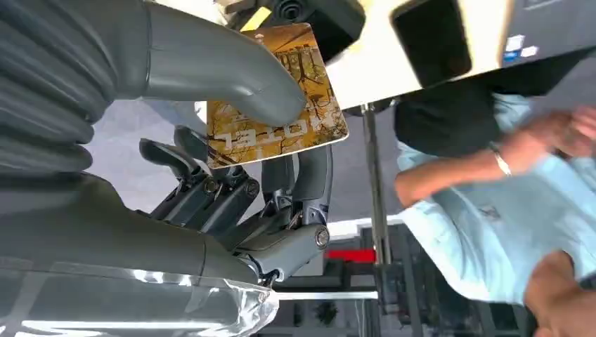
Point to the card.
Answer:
[313,119]

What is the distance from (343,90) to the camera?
54.5 centimetres
